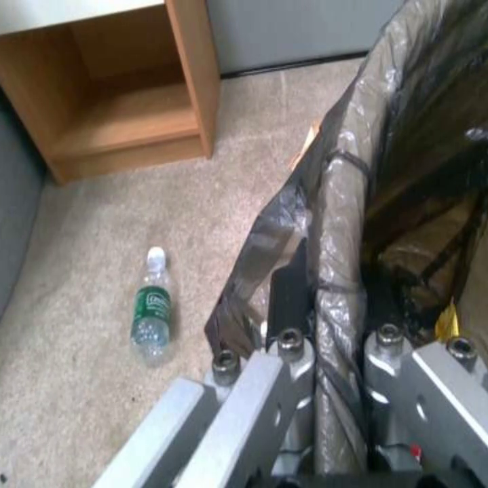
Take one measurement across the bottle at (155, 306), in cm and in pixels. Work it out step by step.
Actual span ~ 6.0 cm
Edge pixels: (135, 305), (170, 307)
Span in the image = sqrt((170 - 135)**2 + (307 - 305)**2) = 35 px
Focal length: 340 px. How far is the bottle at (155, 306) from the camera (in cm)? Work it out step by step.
Distance from the camera = focal length * actual span / span in the image = 340 * 6.0 / 35 = 58.3 cm
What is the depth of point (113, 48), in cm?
97.5
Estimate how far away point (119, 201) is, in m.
0.810
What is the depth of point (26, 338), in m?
0.629
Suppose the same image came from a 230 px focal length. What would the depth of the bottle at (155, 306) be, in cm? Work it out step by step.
Distance from the camera = focal length * actual span / span in the image = 230 * 6.0 / 35 = 39.4 cm
